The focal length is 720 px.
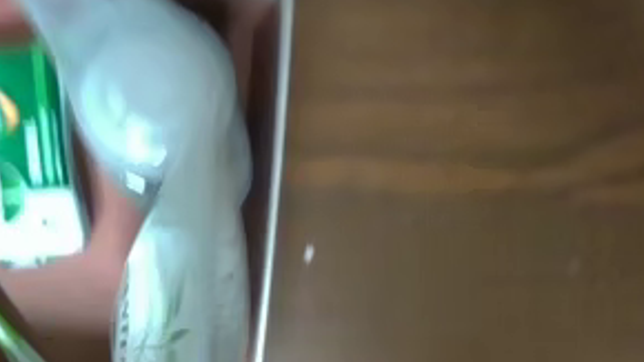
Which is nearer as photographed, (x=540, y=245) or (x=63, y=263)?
(x=63, y=263)

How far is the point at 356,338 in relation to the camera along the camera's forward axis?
1.113 ft

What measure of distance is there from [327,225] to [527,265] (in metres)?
0.096

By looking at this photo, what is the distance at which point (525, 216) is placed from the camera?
35.3 cm

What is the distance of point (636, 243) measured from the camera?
0.365 meters

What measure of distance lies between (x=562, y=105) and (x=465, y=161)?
0.052 meters

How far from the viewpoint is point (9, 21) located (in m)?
0.298

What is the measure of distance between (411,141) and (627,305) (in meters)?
0.129

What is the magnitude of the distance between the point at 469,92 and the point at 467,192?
0.045 meters

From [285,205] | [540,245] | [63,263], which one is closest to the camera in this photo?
[63,263]

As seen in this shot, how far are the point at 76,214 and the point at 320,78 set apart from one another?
0.409ft

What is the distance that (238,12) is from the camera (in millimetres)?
257

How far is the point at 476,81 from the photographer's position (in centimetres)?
34.6

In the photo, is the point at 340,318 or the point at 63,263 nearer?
the point at 63,263

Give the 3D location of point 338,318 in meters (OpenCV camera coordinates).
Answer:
(0.006, 0.063, 0.337)

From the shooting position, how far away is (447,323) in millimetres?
348

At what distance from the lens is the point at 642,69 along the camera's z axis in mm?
362

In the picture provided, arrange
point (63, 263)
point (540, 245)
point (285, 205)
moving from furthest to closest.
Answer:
point (540, 245) → point (285, 205) → point (63, 263)

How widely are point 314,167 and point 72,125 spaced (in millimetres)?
110

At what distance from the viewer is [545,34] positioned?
1.154 ft

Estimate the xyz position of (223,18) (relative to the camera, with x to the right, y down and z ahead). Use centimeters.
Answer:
(-3.7, -5.9, 26.4)

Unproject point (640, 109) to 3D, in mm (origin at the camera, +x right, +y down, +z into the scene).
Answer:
(143, -32, 362)
